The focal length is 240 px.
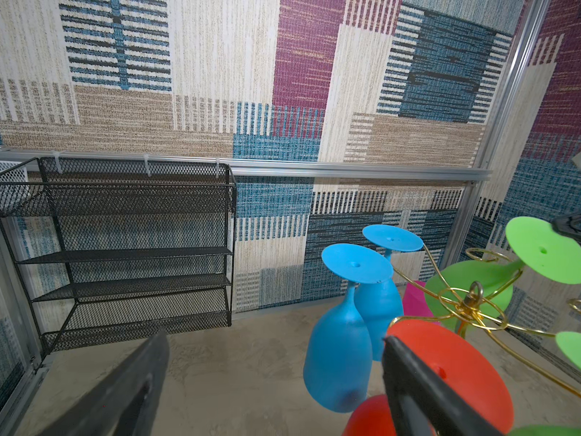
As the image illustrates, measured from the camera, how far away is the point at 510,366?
0.626 m

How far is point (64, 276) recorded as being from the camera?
487 mm

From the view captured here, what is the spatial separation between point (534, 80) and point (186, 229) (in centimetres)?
98.4

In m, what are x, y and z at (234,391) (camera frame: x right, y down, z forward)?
(-0.111, 0.315, 0.476)

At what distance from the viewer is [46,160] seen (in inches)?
15.10

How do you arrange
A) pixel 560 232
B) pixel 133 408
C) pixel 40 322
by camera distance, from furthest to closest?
pixel 40 322, pixel 560 232, pixel 133 408

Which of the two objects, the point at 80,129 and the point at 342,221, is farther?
the point at 342,221

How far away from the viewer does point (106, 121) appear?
42.6 cm

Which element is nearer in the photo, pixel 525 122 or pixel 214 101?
pixel 214 101

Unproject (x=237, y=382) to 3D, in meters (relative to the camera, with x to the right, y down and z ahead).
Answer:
(-0.109, 0.309, 0.494)

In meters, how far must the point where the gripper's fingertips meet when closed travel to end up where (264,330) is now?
0.570

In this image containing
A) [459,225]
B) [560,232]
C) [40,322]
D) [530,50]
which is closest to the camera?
[560,232]

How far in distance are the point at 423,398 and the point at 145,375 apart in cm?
8.6

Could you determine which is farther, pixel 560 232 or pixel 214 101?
pixel 214 101

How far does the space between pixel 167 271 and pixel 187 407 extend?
263mm

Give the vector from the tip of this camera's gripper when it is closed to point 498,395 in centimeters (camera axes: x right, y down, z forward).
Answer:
(14.0, 5.8, 7.3)

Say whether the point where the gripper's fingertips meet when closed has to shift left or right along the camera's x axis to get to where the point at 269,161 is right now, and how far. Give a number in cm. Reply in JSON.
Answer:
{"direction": "left", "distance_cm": 4.2}

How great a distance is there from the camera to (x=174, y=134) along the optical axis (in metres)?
0.476

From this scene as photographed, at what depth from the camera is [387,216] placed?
2.568 ft

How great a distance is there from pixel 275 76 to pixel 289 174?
0.192 metres

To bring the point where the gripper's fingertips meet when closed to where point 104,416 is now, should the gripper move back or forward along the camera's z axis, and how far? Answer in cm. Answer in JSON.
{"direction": "back", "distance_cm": 3.7}

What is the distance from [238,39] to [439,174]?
0.616 meters

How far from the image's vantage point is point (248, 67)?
47.7cm

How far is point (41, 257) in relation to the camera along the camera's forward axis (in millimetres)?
368

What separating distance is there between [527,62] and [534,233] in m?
0.701

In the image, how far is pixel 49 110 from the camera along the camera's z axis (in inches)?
15.35

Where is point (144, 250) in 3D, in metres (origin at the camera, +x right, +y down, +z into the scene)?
(-0.309, 0.063, 0.495)
